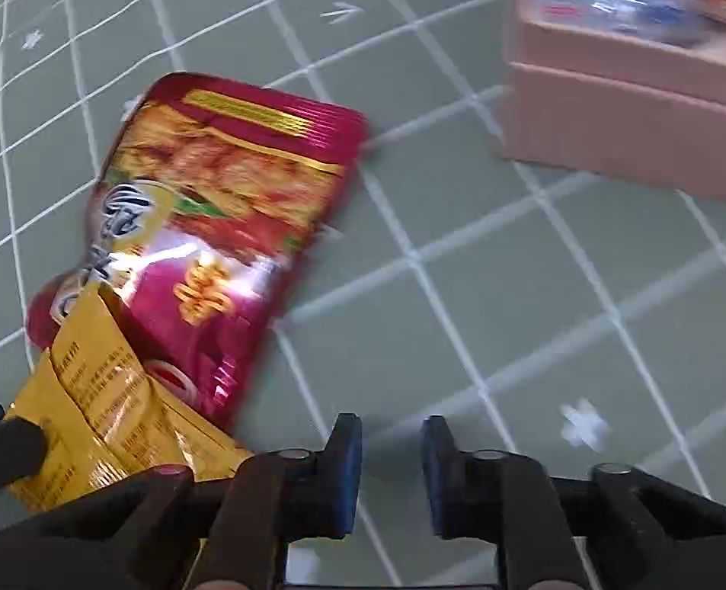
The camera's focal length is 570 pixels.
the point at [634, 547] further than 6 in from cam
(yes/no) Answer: No.
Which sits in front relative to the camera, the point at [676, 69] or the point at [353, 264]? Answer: The point at [676, 69].
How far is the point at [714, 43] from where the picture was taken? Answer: 6.8 in.
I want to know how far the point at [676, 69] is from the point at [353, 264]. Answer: 4.8 in.
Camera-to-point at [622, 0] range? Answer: 7.5 in.
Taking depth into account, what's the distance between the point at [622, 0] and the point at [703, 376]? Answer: 5.9 in.
